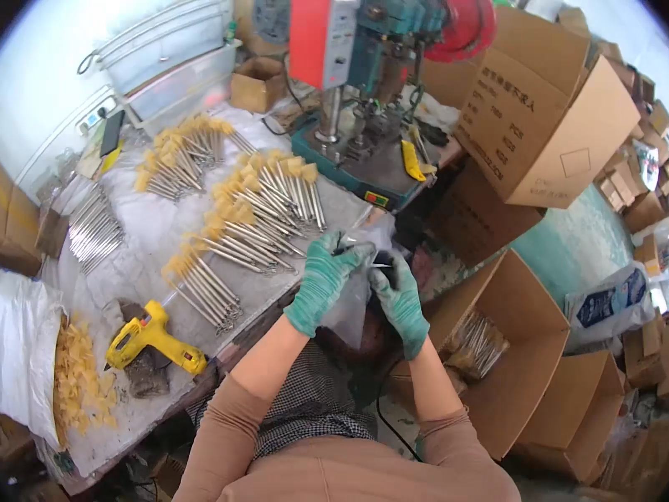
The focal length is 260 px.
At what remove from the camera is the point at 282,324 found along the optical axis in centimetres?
31.8

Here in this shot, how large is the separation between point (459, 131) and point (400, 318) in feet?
2.115

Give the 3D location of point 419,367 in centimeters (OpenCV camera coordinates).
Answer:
(12.8, 17.4, 34.5)

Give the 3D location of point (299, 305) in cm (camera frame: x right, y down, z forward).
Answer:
(-4.4, 6.8, 31.5)

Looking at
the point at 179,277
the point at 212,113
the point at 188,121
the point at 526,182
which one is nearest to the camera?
the point at 179,277

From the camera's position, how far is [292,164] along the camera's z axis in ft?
1.887

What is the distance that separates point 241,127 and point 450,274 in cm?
97.6

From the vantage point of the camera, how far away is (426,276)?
2.507 feet

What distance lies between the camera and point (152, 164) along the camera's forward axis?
53.8cm

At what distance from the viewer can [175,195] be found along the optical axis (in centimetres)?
53.0

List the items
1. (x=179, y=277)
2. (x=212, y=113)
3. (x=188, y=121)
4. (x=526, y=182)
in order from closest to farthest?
1. (x=179, y=277)
2. (x=526, y=182)
3. (x=188, y=121)
4. (x=212, y=113)

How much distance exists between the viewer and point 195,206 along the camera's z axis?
531 mm

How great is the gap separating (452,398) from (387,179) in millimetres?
451

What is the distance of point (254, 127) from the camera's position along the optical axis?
0.644 meters

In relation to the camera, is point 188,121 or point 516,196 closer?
point 516,196

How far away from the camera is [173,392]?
0.356m

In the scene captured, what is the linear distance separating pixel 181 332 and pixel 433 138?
79.4 cm

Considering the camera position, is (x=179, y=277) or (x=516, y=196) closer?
(x=179, y=277)

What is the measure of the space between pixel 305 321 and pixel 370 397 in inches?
27.11

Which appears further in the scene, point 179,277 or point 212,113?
point 212,113

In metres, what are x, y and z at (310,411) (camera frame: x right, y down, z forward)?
(-0.049, 0.318, 0.441)

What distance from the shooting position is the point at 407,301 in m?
0.351

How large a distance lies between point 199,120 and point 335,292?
0.669 m
